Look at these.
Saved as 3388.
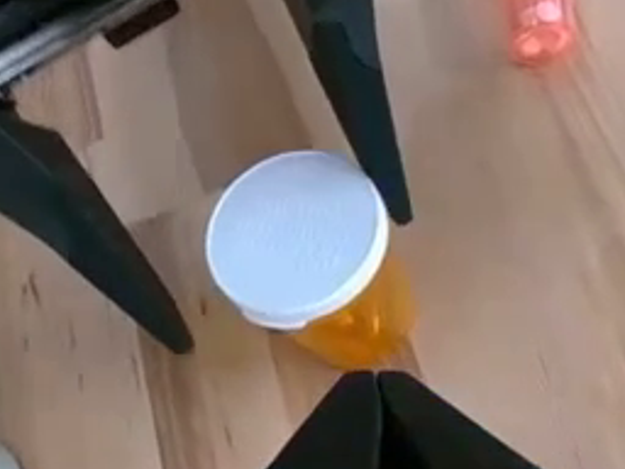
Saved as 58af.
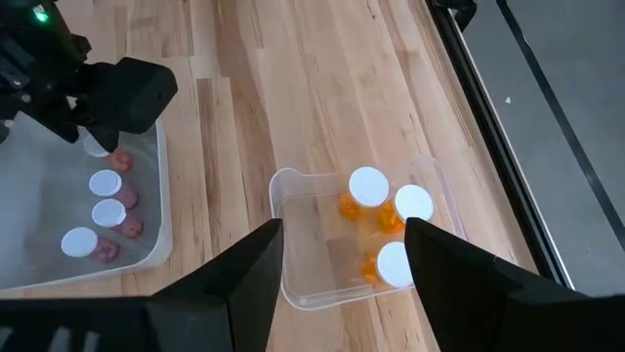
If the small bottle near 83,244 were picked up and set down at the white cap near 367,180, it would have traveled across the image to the right.
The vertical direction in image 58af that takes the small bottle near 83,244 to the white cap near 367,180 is up.
